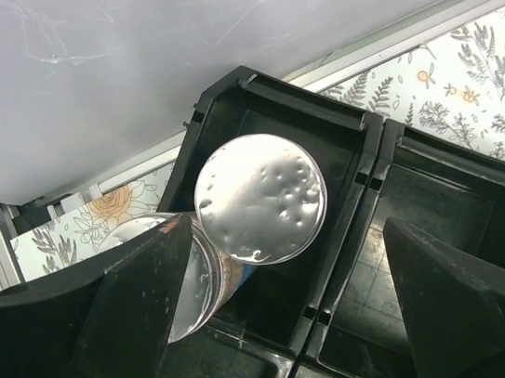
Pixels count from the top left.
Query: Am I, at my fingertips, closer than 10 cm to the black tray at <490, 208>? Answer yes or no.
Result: no
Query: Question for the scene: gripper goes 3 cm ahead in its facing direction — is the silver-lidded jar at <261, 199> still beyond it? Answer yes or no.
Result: no
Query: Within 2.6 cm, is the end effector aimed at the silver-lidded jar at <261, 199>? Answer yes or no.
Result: yes
